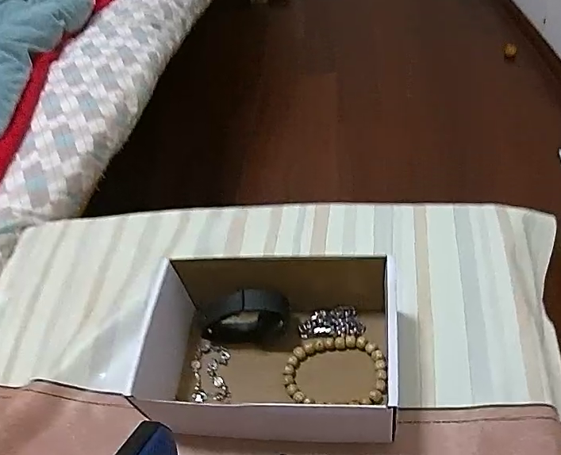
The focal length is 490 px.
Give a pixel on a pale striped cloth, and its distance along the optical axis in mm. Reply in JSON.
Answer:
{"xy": [462, 303], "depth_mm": 391}

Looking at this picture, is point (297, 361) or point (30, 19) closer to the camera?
point (297, 361)

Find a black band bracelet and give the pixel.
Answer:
(245, 313)

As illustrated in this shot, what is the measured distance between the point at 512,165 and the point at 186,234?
97.2 cm

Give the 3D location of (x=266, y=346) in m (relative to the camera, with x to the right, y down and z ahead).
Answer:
(-0.013, 0.097, 0.395)

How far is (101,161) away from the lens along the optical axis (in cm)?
70.8

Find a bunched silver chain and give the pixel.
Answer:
[332, 321]

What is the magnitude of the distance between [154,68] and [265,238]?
550mm

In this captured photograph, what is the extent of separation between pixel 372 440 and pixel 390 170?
3.162ft

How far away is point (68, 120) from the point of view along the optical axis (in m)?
0.706

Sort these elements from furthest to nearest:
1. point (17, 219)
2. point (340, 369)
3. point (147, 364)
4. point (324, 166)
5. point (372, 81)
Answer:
point (372, 81)
point (324, 166)
point (17, 219)
point (340, 369)
point (147, 364)

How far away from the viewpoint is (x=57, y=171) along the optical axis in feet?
2.094

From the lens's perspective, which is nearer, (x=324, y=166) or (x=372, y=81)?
(x=324, y=166)

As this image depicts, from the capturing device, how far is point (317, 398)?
355 mm

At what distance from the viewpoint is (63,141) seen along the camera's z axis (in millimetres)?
675

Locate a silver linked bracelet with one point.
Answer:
(212,372)

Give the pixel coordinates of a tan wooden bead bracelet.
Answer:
(335, 375)

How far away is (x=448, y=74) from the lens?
4.935ft

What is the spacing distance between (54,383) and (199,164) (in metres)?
1.007

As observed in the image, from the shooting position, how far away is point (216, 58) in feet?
5.955

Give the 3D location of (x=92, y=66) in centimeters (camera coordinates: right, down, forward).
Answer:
(-34.8, -29.4, 80.9)

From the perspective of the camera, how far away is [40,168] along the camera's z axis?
63.2 cm
